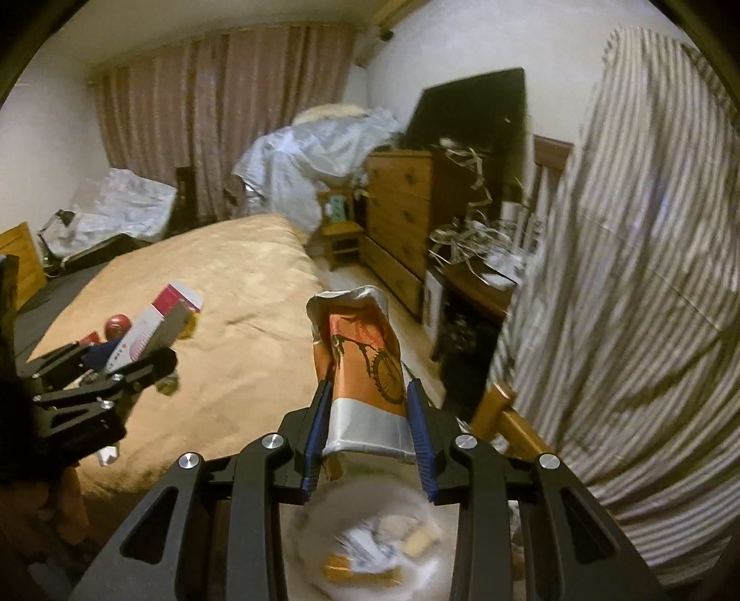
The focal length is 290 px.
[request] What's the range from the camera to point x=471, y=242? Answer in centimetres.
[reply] 101.9cm
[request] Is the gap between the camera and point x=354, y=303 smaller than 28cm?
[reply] yes
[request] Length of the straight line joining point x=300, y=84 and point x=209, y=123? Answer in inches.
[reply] 37.9in
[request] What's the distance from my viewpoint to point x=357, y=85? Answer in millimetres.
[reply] 2234mm
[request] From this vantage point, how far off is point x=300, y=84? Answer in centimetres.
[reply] 205.0cm
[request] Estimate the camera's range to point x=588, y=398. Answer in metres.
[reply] 0.452m
